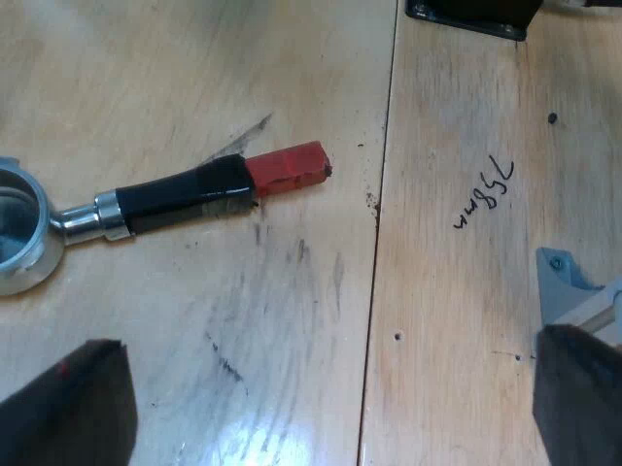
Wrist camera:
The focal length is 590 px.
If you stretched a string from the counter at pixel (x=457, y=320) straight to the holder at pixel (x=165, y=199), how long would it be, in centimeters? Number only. 17.5
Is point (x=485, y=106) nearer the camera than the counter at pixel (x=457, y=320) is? No
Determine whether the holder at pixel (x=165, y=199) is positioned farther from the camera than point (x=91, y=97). No
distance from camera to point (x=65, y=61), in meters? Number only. 0.375
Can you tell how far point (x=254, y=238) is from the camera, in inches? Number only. 13.3
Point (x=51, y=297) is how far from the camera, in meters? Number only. 0.306
